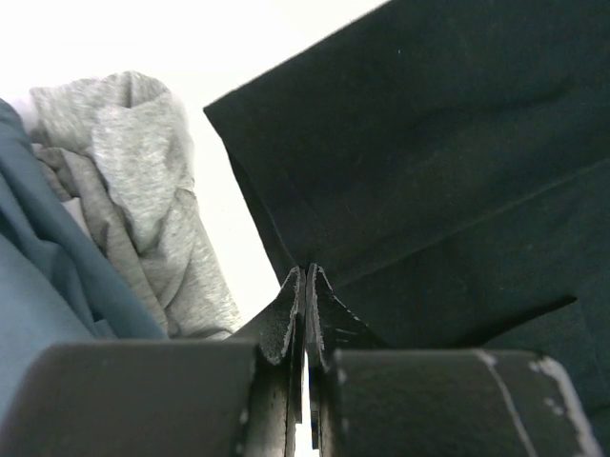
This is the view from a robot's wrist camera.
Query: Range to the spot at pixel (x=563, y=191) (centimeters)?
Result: 20.3 centimeters
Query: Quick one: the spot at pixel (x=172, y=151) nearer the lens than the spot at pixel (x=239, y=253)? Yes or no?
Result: yes
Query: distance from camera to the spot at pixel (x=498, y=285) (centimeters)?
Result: 21.8 centimeters
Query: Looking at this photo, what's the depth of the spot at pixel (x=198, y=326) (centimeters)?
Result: 23.0 centimeters
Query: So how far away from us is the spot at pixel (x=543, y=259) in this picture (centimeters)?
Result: 21.2 centimeters
